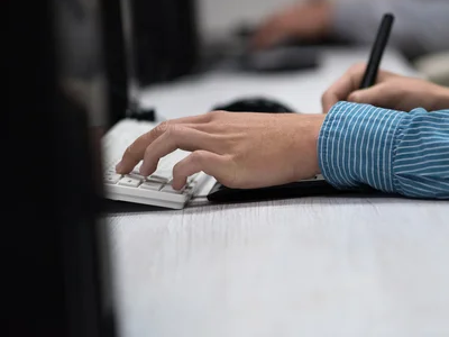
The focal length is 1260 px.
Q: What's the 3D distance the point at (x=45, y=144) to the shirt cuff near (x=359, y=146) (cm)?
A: 38.0 cm
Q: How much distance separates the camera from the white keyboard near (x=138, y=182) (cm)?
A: 123.3 cm
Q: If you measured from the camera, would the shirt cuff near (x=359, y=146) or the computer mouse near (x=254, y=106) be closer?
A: the shirt cuff
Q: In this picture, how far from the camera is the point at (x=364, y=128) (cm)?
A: 122.0 cm
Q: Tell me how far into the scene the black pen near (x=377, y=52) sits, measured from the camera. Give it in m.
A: 1.413 m
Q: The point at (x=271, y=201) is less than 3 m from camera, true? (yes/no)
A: yes
